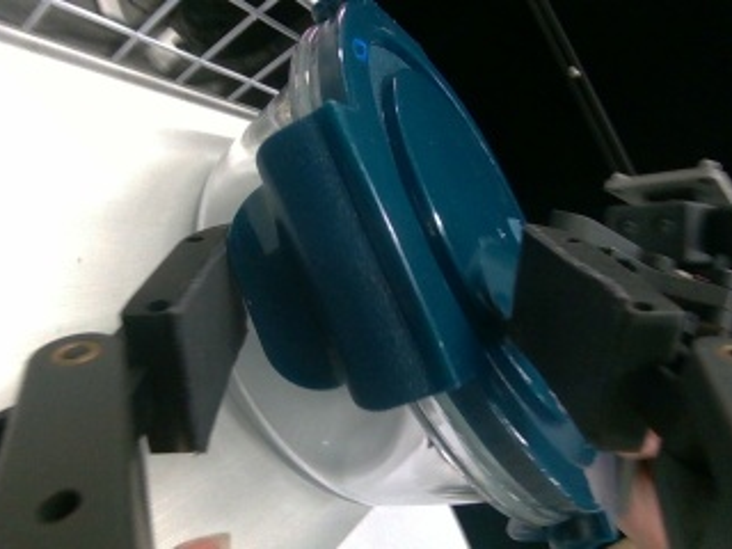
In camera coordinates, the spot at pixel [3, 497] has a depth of 0.049 metres.
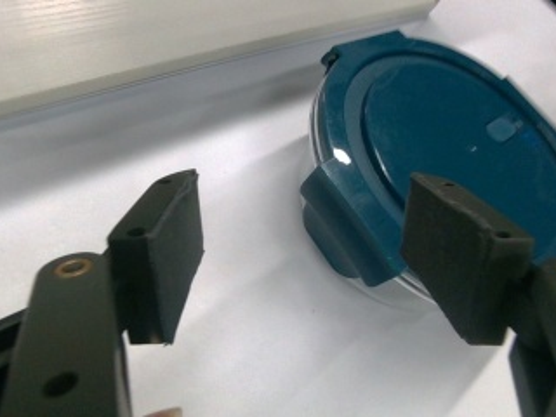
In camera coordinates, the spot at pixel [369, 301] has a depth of 0.200 metres.
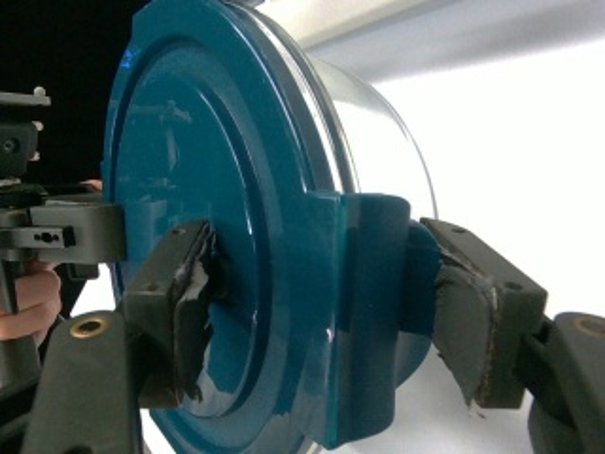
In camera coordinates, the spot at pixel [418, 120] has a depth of 0.201 metres.
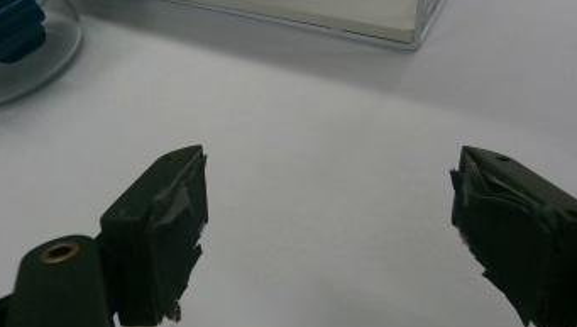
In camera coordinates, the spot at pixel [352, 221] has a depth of 0.181 metres.
